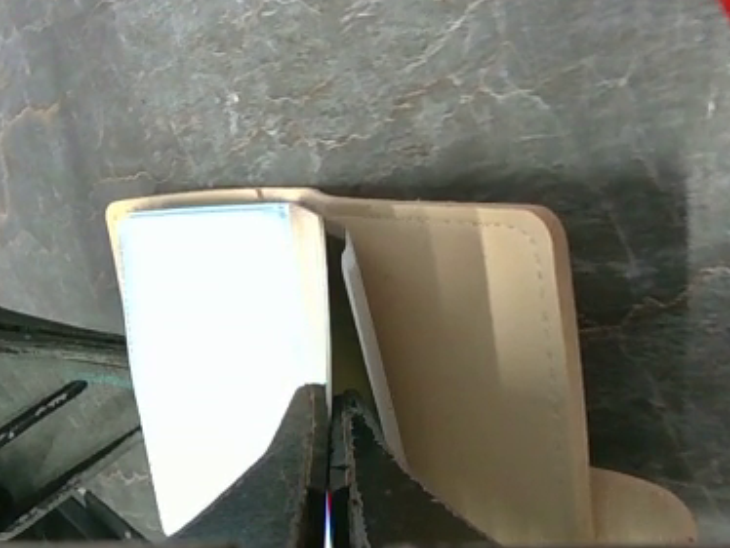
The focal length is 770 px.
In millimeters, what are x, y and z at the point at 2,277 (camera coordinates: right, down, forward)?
(-182, 2, 378)

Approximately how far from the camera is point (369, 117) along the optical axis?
155mm

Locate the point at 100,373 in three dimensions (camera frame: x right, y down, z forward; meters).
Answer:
(-0.077, 0.029, 0.218)

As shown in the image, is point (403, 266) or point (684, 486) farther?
point (403, 266)

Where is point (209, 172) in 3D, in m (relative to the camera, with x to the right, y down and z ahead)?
(-0.042, -0.027, 0.206)

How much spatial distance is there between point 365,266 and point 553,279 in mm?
47

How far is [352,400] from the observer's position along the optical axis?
13.6 cm

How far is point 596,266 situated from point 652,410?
2.5 centimetres

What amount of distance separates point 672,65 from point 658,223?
0.022 m

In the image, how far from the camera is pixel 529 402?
0.426 feet

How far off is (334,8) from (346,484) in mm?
100

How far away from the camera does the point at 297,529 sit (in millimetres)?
81

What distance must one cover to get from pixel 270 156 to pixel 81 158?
0.374 feet

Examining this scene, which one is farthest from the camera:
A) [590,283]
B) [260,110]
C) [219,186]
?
[219,186]

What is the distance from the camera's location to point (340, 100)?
0.527 ft

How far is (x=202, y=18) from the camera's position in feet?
0.626

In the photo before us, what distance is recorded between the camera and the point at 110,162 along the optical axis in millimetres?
250

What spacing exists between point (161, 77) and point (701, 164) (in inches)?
5.97

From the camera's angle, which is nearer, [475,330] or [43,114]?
[475,330]

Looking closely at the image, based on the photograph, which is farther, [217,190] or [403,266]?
[217,190]

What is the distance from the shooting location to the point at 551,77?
0.404 feet

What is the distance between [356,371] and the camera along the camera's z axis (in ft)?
0.523

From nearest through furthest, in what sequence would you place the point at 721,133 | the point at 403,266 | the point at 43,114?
the point at 721,133 < the point at 403,266 < the point at 43,114
